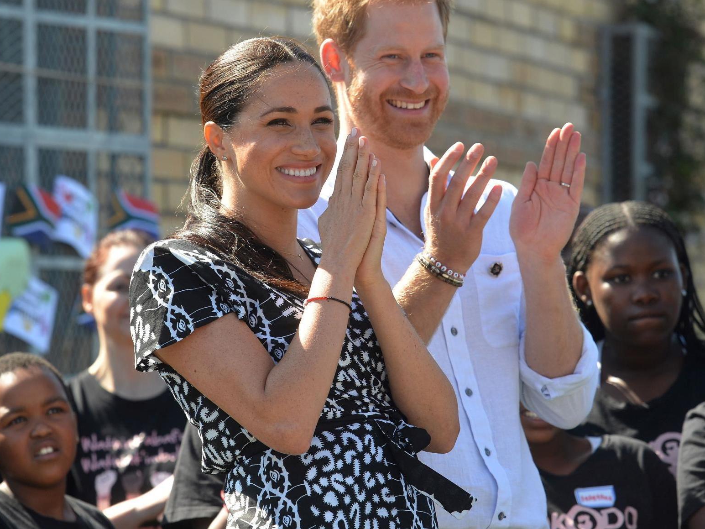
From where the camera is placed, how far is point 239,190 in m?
5.41

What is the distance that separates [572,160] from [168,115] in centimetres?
1012

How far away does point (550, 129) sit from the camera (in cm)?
2185

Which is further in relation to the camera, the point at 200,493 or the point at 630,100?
the point at 630,100

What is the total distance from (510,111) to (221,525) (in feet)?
47.4

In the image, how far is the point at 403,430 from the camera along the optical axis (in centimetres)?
519

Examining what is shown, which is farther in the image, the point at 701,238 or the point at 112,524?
the point at 701,238

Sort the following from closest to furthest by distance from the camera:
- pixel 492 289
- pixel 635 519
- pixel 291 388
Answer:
pixel 291 388 < pixel 492 289 < pixel 635 519

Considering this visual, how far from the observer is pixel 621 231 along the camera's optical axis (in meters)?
8.11

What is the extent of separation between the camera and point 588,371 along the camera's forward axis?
20.0 ft

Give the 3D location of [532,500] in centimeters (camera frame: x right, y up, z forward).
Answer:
(39, -50, 605)

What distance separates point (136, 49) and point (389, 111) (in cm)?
933

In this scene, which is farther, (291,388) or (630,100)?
(630,100)

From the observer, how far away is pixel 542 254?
593 cm

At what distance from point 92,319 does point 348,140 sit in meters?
9.40

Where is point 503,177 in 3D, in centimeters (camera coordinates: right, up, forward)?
(109, 63, 2036)

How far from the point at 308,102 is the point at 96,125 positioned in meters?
9.93

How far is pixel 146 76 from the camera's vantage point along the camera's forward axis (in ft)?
50.8

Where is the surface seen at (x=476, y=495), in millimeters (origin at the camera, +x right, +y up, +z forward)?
(258, -482, 5889)

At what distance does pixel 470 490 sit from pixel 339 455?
0.95 m

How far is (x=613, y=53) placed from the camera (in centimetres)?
2336

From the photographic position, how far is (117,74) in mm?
15370

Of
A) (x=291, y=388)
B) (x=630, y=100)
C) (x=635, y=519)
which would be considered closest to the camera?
(x=291, y=388)
